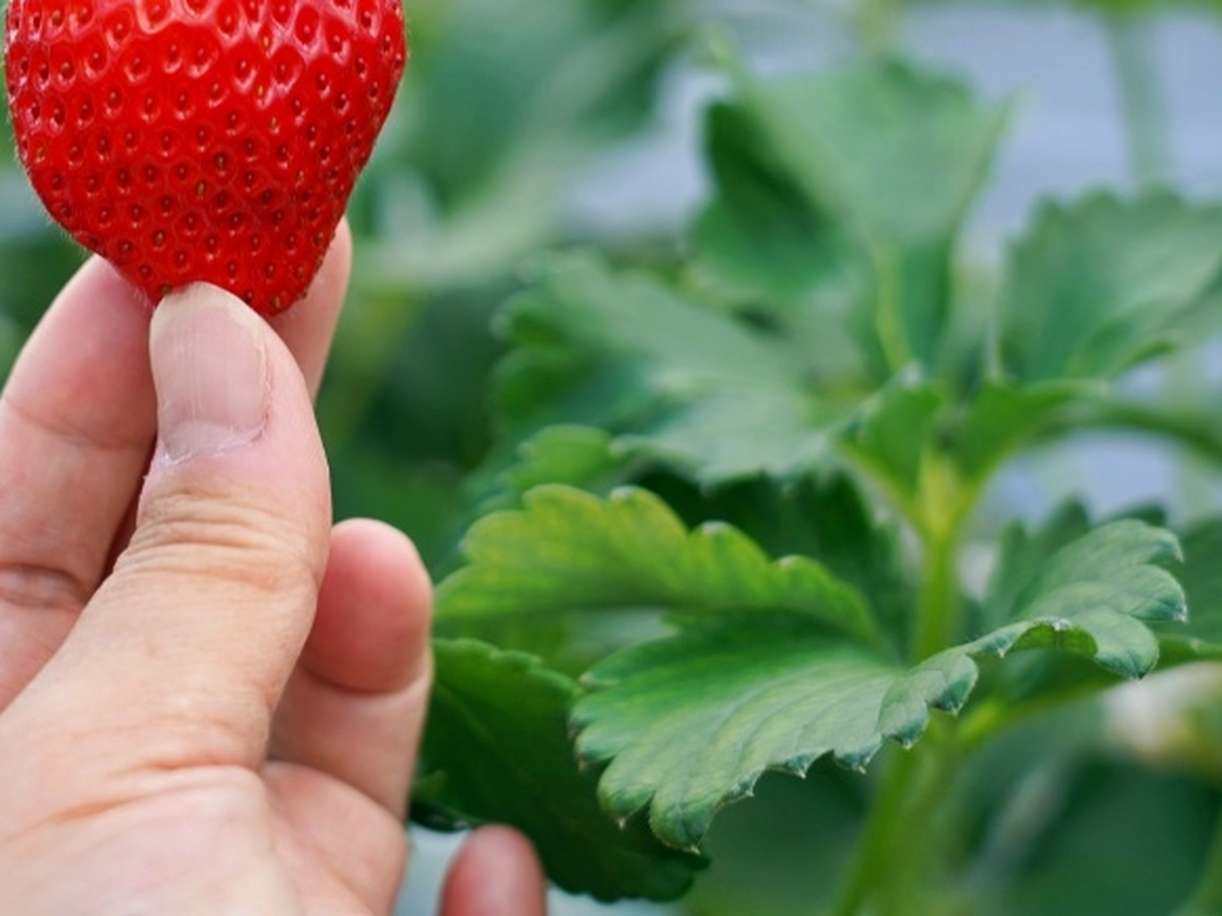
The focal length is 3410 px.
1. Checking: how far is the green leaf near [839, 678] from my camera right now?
Approximately 38.2 cm.
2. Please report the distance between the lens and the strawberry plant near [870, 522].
Approximately 41.7 cm.
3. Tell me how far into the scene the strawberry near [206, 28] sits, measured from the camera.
Approximately 36.9 cm.
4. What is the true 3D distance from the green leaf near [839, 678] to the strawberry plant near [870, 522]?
Approximately 3.8 cm.
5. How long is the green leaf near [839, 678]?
Approximately 6.7 cm.
